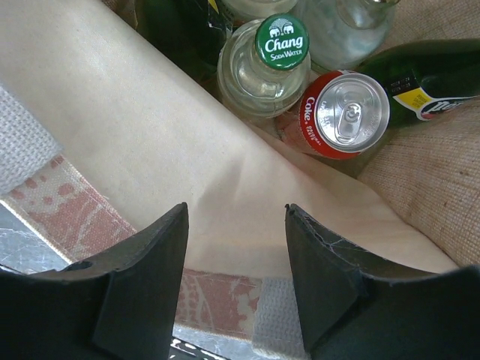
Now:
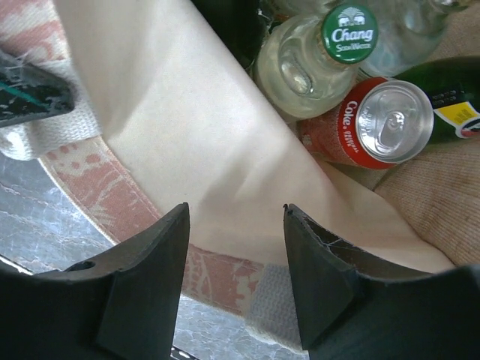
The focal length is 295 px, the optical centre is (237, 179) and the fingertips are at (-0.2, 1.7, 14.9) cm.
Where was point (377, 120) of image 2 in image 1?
[335, 113]
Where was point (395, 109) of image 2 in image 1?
[351, 101]
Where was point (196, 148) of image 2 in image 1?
[167, 163]
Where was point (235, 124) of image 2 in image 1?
[198, 132]
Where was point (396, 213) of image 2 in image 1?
[378, 198]
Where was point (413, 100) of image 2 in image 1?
[368, 91]
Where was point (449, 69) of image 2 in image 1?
[399, 58]
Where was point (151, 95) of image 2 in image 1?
[111, 116]
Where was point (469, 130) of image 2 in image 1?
[427, 113]
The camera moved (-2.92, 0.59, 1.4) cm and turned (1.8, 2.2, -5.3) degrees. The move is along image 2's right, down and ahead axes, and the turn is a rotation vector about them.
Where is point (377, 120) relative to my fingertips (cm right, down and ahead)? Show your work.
Match in image 1: (335, 113)
Lens distortion: small
With the camera's turn undone = (335, 113) rotated by (-1.8, -2.2, 5.3) degrees = (327, 132)
Shift in x = 327 - 377 = -50 px
Pixels from centre = 327 - 237 = 90 px
Depth = (focal length * move right - pixels from centre * move ahead) / shift = (295 * (-2.92) - 90 * 1.4) / (-50) = (-861.4 - 126) / (-50) = -987.4 / (-50) = 19.7 cm
Right of the camera = (x - centre x) * depth / focal length = (377 - 237) * 19.7 / 295 = 9.3 cm
Down from the camera = (y - centre y) * depth / focal length = (120 - 179) * 19.7 / 295 = -3.9 cm
Offset = (right, down, depth) - fingertips = (9.3, -3.9, 19.7) - (-0.2, 1.7, 14.9) = (9.5, -5.6, 4.8) cm
Between the fingers? no
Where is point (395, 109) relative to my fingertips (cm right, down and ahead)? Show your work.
Match in image 1: (351, 101)
Lens distortion: small
With the camera's turn undone = (351, 101) rotated by (-1.8, -2.2, 5.3) degrees = (344, 122)
Shift in x = 344 - 395 = -51 px
Pixels from centre = 344 - 237 = 107 px
Depth = (focal length * move right - pixels from centre * move ahead) / shift = (295 * (-2.92) - 107 * 1.4) / (-51) = (-861.4 - 149.8) / (-51) = -1011.2 / (-51) = 19.8 cm
Right of the camera ~ 10.8 cm
Down from the camera ~ -4.7 cm
Offset = (right, down, depth) - fingertips = (10.8, -4.7, 19.8) - (-0.2, 1.7, 14.9) = (11.0, -6.4, 4.9) cm
Between the fingers? no
